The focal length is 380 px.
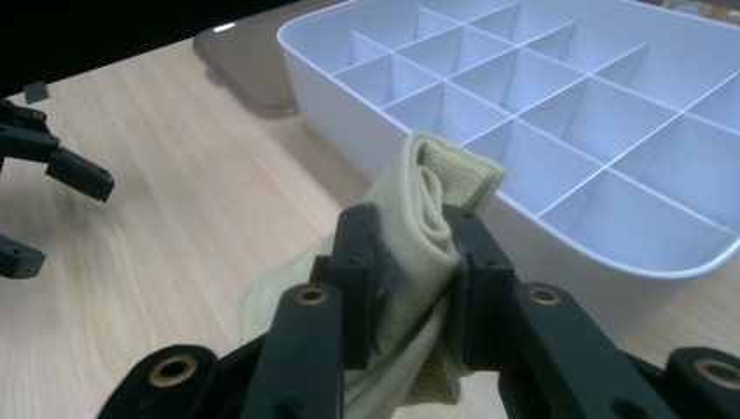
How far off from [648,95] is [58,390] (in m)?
0.442

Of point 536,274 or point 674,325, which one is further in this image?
point 674,325

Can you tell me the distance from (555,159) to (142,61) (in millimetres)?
457

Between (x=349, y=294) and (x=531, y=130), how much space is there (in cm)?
19.5

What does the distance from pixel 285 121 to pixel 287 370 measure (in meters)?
0.319

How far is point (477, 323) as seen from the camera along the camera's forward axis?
7.2cm

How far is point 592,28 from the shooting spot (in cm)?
31.7

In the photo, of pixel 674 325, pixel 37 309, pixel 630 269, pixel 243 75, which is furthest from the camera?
pixel 243 75

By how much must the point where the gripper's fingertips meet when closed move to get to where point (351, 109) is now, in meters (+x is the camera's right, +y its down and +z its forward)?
(-0.020, -0.067, 0.118)

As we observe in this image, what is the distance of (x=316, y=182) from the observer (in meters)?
0.289

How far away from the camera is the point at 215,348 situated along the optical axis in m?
0.207

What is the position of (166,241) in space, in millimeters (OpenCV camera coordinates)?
(-139, 22, 259)

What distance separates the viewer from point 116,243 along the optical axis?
26.0cm

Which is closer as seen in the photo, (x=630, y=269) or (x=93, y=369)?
(x=630, y=269)

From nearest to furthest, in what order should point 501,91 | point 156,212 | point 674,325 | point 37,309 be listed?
point 674,325, point 37,309, point 156,212, point 501,91

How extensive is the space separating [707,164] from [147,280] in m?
0.354

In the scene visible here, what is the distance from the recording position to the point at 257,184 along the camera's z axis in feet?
0.956

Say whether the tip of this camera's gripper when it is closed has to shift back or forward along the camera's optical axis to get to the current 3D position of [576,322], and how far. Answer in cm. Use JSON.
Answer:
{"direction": "back", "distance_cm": 5.3}

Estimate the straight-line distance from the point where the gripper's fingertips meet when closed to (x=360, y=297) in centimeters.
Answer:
4.5

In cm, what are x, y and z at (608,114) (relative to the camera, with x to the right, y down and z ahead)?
(16.7, -6.6, 26.3)

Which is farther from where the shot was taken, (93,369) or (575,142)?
(575,142)

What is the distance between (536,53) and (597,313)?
8.47 inches

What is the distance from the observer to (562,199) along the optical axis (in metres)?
0.185

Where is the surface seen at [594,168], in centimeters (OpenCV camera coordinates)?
(12.2, -2.2, 20.4)

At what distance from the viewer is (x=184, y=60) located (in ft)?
1.432

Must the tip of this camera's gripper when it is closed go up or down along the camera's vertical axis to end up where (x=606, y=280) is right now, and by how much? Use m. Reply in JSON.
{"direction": "down", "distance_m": 0.019}

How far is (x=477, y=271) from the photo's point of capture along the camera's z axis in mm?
70
